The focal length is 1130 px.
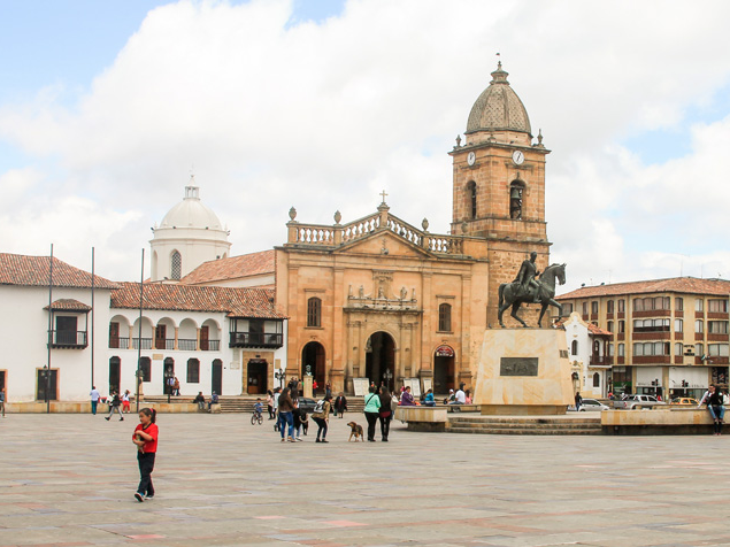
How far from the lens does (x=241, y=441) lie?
26.7 m

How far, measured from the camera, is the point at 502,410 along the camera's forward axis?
110ft

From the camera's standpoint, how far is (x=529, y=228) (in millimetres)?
68355

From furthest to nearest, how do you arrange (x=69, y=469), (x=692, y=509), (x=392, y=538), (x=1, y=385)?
1. (x=1, y=385)
2. (x=69, y=469)
3. (x=692, y=509)
4. (x=392, y=538)

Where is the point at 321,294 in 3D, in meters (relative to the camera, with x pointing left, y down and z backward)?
(2.46, 1.20, -63.57)

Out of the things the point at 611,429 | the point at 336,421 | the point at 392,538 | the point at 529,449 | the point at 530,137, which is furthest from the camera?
the point at 530,137

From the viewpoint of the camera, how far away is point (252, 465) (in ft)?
61.8

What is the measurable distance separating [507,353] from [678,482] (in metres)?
17.6

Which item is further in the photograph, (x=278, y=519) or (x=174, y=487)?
(x=174, y=487)

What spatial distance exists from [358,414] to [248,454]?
29592 millimetres

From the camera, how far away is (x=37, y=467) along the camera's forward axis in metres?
17.9

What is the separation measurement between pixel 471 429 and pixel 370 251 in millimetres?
34887

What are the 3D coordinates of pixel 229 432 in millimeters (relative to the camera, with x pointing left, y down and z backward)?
(3802, 4463, -31633)

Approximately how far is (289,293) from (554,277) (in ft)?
96.3

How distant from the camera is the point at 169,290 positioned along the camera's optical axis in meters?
61.2

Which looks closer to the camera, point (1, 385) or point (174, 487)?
point (174, 487)

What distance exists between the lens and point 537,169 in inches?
2701

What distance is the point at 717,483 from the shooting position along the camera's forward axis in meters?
15.8

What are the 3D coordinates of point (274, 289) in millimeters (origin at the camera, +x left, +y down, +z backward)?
(5146, 879, -63948)

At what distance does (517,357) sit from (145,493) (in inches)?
835

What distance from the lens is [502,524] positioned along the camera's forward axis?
1150 cm

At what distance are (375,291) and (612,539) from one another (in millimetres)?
54830
